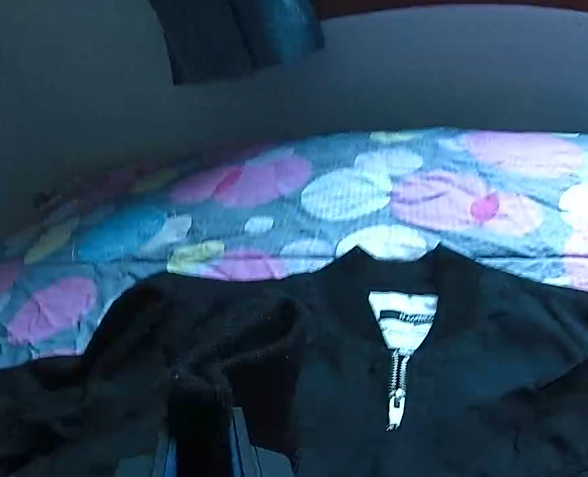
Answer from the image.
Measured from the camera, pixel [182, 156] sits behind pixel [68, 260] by 26.5cm.
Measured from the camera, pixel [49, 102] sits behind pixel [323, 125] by 12.6cm.
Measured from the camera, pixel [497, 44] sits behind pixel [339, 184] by 10.0cm.
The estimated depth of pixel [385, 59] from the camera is 69.7cm.
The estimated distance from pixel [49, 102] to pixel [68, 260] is 65.7cm.
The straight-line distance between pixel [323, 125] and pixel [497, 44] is 38.6cm.
